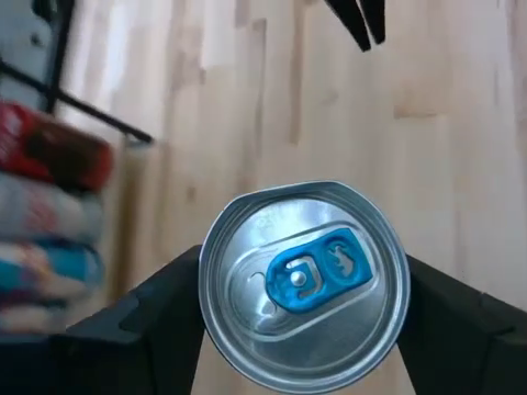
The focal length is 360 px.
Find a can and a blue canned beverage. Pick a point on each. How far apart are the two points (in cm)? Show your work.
Can: pixel (9, 137), depth ~ 29.8 cm
Blue canned beverage: pixel (33, 318), depth ~ 30.7 cm
Difference in the image plane ~ 15.7 cm
Depth difference = 30.7 - 29.8 = 0.9 cm
Straight-line distance = sqrt(difference in the image plane**2 + depth difference**2) = sqrt(15.7**2 + 0.9**2) = 15.7 cm
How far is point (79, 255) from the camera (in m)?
0.356
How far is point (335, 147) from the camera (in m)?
0.334
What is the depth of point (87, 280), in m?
0.358
